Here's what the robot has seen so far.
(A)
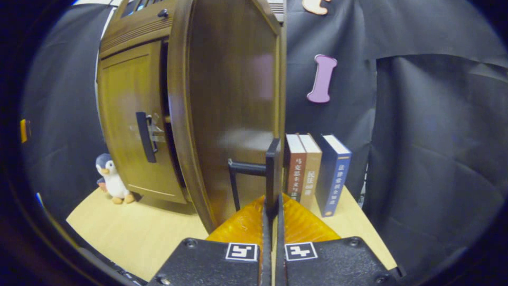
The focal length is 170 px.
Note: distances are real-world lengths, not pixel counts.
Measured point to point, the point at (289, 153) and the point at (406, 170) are 56.0 centimeters apart.
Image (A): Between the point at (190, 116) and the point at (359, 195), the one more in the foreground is the point at (190, 116).
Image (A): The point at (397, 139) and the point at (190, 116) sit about 83.0 centimeters from each other.
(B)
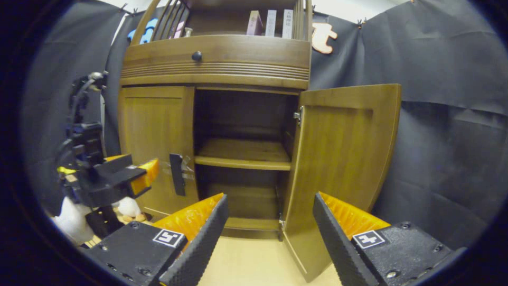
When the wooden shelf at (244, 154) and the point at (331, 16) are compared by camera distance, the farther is the point at (331, 16).
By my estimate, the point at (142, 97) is 38.3 centimeters from the camera.
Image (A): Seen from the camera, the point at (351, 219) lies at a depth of 43.6 centimeters.
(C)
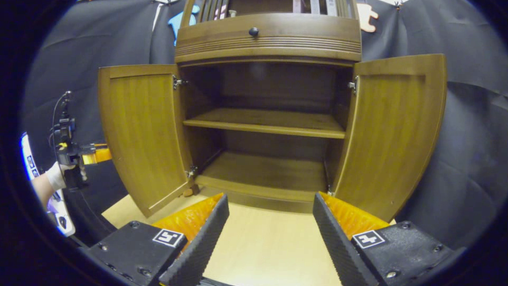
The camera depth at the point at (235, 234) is 50.4 centimeters.
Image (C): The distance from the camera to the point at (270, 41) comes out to 35.9 centimeters.
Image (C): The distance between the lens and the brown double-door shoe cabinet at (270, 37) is 35.5 centimeters.
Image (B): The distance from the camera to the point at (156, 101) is 39.0 centimeters.
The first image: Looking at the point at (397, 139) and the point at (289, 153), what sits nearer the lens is the point at (289, 153).
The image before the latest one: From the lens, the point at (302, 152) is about 39.3 centimeters away.
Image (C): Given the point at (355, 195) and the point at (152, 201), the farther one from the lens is the point at (152, 201).
